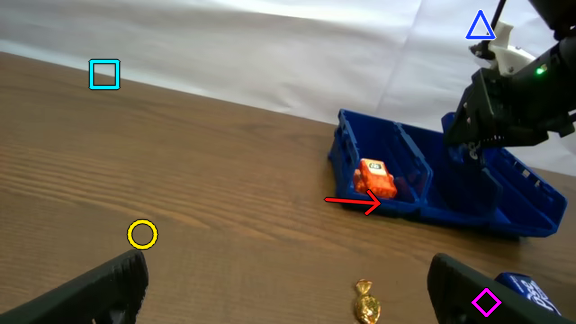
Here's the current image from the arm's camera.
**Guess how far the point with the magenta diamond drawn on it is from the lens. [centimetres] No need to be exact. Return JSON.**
{"answer_cm": 7}

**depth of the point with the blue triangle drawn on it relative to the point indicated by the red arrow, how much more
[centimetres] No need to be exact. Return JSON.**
{"answer_cm": 16}

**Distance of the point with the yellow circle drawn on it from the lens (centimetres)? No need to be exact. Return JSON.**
{"answer_cm": 29}

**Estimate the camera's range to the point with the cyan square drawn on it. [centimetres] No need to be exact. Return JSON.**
{"answer_cm": 59}

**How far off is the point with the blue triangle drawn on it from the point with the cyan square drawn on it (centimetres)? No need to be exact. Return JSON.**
{"answer_cm": 74}

